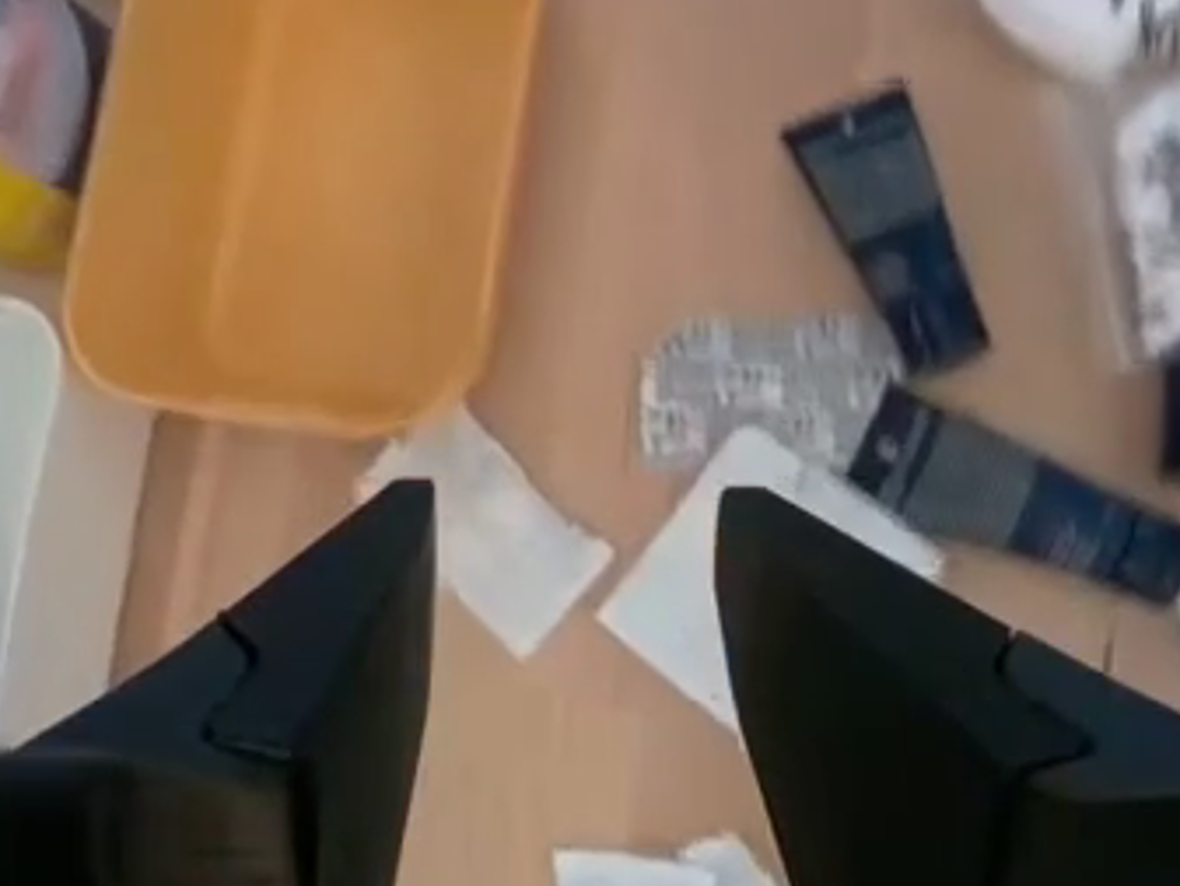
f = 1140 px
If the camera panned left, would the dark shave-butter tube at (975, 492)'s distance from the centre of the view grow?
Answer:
yes
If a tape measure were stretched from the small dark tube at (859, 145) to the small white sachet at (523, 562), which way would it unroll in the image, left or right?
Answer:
left
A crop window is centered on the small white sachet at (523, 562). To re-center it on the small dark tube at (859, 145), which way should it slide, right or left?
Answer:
right
